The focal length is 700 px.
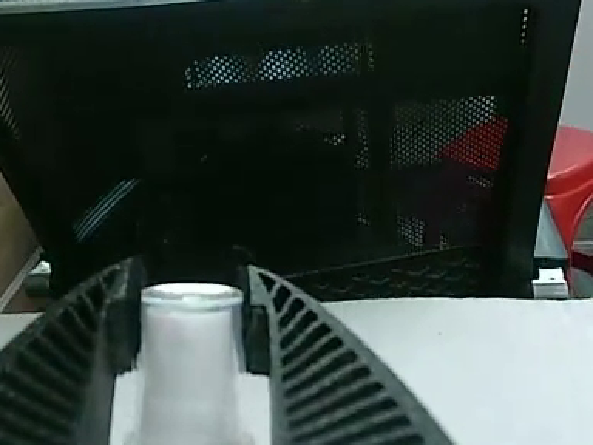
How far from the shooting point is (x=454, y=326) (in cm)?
41.5

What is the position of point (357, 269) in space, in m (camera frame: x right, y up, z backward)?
(0.049, -0.038, -0.583)

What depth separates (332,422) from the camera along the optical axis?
95mm

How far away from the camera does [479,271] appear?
575 millimetres

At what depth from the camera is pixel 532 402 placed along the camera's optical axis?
362 mm

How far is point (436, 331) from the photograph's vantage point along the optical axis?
1.359ft

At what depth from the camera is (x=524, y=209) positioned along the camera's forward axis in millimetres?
530

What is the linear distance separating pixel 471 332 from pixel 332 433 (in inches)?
13.05

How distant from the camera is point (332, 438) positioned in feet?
0.301

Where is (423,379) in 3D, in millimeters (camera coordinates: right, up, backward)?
(65, -81, -381)

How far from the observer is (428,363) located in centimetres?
39.2

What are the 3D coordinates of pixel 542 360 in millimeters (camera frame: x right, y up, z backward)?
(126, -71, -387)

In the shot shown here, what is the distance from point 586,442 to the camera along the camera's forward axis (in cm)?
33.8

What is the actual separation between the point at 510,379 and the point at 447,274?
0.677 ft
